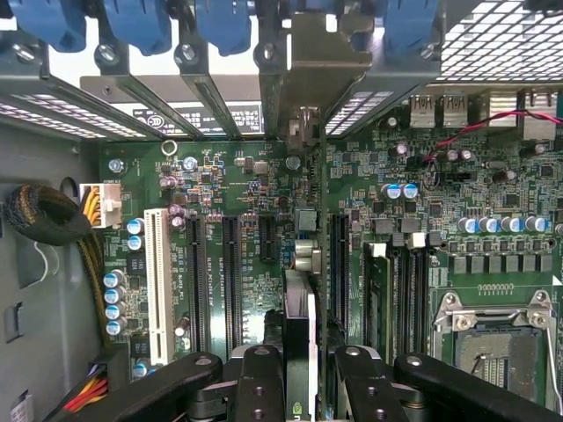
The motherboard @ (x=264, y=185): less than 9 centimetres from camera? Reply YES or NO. NO.
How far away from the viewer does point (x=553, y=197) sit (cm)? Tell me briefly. The image puts point (x=553, y=197) at a depth of 20.3 centimetres.
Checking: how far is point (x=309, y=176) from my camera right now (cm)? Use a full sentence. From the look of it, point (x=309, y=176) is 19.5 centimetres from the camera.
